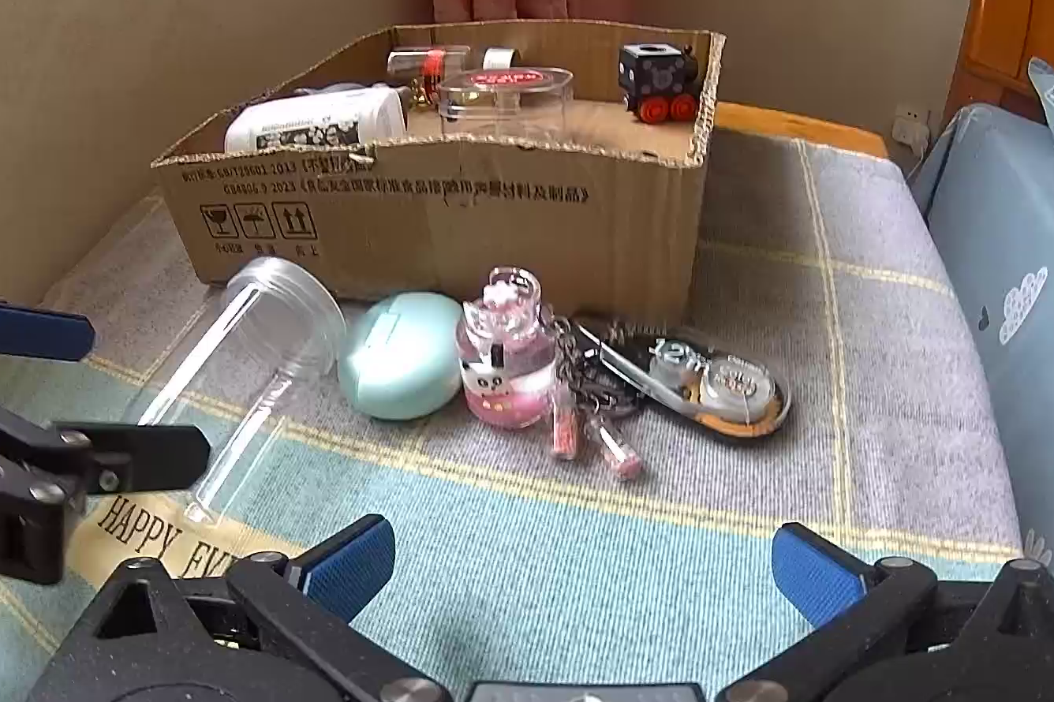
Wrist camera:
**Question:** Moving at the same steady speed straight from the camera, which could the gripper reach first, the pink bottle charm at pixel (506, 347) or the black toy train?
**Answer:** the pink bottle charm

**Question:** If a printer prints this photo starting from its bottom edge, which of the black toy train or the pink bottle charm gets printed first?
**Answer:** the pink bottle charm

